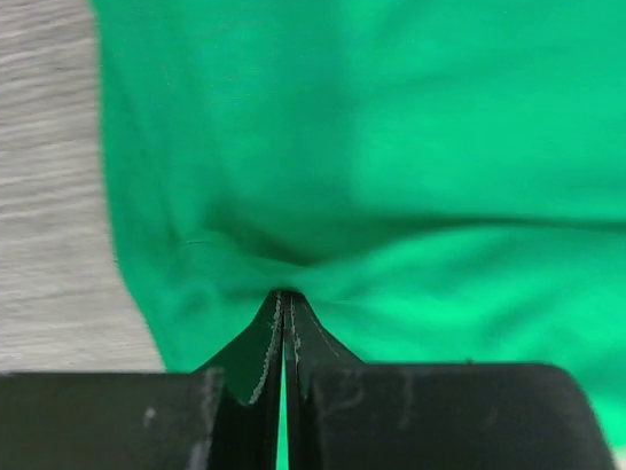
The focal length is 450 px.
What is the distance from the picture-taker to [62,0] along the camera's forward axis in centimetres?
13.4

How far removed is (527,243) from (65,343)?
0.599 ft

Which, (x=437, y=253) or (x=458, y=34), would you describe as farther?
(x=437, y=253)

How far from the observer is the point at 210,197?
6.10 inches

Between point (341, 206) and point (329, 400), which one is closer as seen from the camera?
point (329, 400)

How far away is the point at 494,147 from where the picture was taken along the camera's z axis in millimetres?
148

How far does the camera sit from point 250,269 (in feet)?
0.532

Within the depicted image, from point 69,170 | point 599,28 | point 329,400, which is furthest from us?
point 69,170

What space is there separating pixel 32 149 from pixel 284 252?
9.4 centimetres

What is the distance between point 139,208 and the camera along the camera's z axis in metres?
0.156

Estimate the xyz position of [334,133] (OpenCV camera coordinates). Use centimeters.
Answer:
(0.7, -3.3, 14.8)

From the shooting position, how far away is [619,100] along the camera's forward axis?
0.138 m

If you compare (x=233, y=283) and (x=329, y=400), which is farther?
(x=233, y=283)

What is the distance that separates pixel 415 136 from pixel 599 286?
0.285 ft

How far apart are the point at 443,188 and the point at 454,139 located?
16 millimetres

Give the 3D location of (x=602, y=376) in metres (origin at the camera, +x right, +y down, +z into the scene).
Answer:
(0.112, 0.055, 0.175)

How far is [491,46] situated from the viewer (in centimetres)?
13.5

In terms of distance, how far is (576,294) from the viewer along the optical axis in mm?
165

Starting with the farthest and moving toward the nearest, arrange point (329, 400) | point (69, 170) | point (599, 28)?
point (69, 170) > point (599, 28) > point (329, 400)

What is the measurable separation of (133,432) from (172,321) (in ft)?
0.488

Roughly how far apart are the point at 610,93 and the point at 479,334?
90mm

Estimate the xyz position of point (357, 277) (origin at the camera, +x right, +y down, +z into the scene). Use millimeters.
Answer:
(16, 15, 163)

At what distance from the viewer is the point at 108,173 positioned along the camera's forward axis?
152mm
